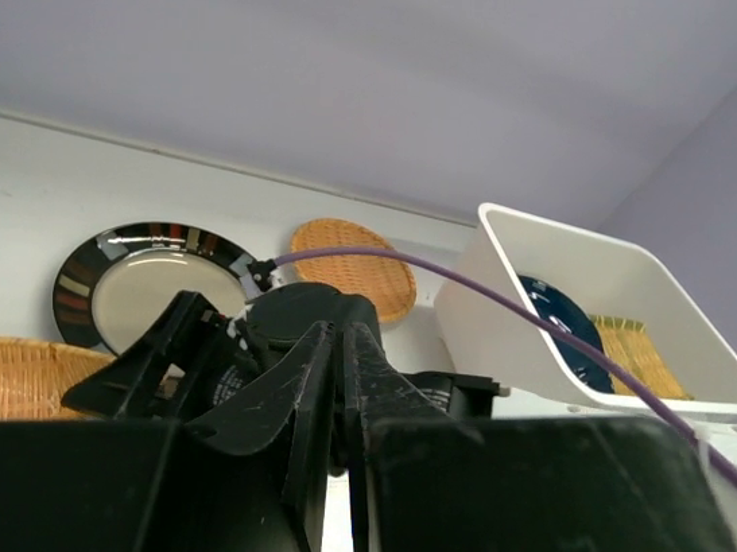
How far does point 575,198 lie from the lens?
3.221ft

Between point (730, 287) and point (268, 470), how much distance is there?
96.6 cm

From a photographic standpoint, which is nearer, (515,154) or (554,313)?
(554,313)

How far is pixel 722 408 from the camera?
1.822 feet

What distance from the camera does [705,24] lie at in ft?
2.52

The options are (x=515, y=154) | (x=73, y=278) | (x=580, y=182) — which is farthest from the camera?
(x=580, y=182)

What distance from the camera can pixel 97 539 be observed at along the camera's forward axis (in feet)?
0.10

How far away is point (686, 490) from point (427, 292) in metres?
0.71

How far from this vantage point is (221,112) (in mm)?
692

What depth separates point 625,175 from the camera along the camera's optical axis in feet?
3.17

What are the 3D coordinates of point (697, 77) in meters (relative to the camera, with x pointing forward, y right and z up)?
(0.835, 0.521, 0.315)

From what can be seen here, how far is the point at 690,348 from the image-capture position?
68.8cm

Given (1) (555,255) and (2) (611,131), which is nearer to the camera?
(1) (555,255)

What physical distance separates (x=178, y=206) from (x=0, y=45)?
10.05 inches

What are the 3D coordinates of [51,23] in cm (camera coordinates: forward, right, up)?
(56.5, -34.8, 27.7)

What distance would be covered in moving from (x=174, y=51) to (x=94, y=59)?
91 mm

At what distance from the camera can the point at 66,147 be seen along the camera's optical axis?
0.61m

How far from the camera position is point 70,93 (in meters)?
0.62

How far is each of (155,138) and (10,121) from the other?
0.16 metres

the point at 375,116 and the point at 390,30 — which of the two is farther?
the point at 375,116

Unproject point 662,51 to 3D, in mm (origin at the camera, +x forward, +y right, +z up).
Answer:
(784, 437, 334)

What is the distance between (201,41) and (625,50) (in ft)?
1.95

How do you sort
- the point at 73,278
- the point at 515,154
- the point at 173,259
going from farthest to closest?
the point at 515,154 → the point at 173,259 → the point at 73,278
